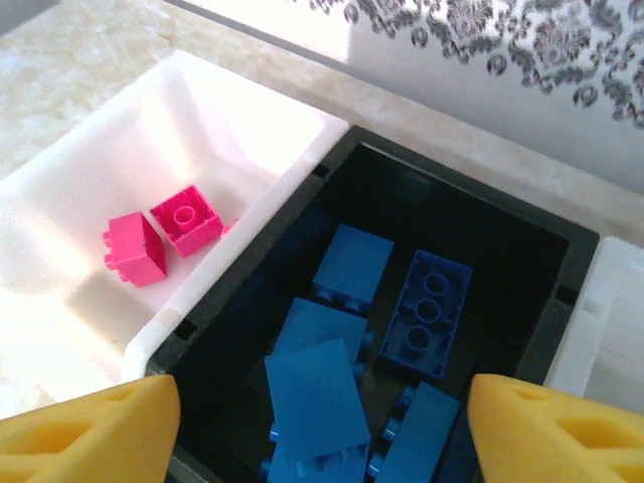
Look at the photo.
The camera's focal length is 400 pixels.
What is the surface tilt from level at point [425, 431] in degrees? 3
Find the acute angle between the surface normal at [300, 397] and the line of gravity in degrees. 2
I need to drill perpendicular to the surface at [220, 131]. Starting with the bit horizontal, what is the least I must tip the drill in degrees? 1
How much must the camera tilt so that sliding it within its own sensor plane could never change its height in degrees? 31
